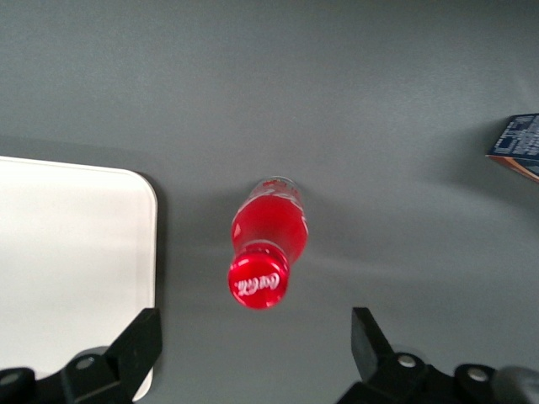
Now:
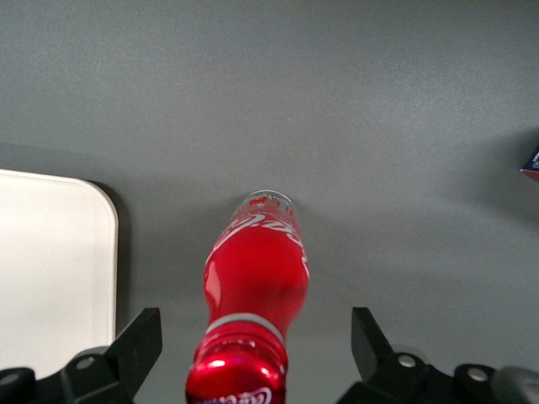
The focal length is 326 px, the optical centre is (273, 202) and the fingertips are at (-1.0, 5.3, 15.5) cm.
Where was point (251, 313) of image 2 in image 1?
[264, 240]
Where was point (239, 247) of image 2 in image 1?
[255, 207]
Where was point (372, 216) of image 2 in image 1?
[364, 196]
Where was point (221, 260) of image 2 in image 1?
[243, 216]
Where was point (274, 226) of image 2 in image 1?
[283, 196]
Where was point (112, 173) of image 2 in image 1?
[152, 165]
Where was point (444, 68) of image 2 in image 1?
[418, 73]
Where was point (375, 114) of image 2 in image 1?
[363, 112]
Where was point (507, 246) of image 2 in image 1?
[478, 220]
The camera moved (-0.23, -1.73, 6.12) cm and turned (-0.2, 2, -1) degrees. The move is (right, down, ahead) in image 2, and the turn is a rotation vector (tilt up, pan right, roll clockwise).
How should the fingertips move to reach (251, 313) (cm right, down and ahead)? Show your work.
In image 1: (264, 240)
Lens distortion: small
Corrected for the turn = (264, 240) rotated by (0.2, -2, 1) degrees = (252, 239)
Disparity in y = 239 - 313 = -74 px
Pixels from centre = 239 - 202 = 37 px
Depth = (focal length * move down - pixels from centre * move ahead) / disparity = (326 * (-1.73) - 37 * 6.12) / (-74) = (-563.98 - 226.44) / (-74) = -790.42 / (-74) = 10.7 cm
Right of the camera = (x - centre x) * depth / focal length = (251 - 273) * 10.7 / 326 = -0.7 cm
Down from the camera = (y - centre y) * depth / focal length = (313 - 202) * 10.7 / 326 = 3.6 cm
From the fingertips = (right, down, depth) - fingertips = (-0.7, 3.6, 10.7) - (-1.0, 5.3, 15.5) = (0.3, -1.7, -4.8) cm
If I closed now, would that point be between the fingertips? no
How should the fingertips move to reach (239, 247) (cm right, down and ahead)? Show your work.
In image 1: (255, 207)
Lens distortion: small
Corrected for the turn = (255, 207) rotated by (0.2, -2, 1) degrees = (243, 205)
Disparity in y = 205 - 247 = -42 px
Pixels from centre = 205 - 202 = 3 px
Depth = (focal length * move down - pixels from centre * move ahead) / disparity = (326 * (-1.73) - 3 * 6.12) / (-42) = (-563.98 - 18.36) / (-42) = -582.34 / (-42) = 13.9 cm
Right of the camera = (x - centre x) * depth / focal length = (239 - 273) * 13.9 / 326 = -1.4 cm
Down from the camera = (y - centre y) * depth / focal length = (247 - 202) * 13.9 / 326 = 1.9 cm
From the fingertips = (right, down, depth) - fingertips = (-1.4, 1.9, 13.9) - (-1.0, 5.3, 15.5) = (-0.4, -3.4, -1.6) cm
If I closed now, would that point be between the fingertips? no
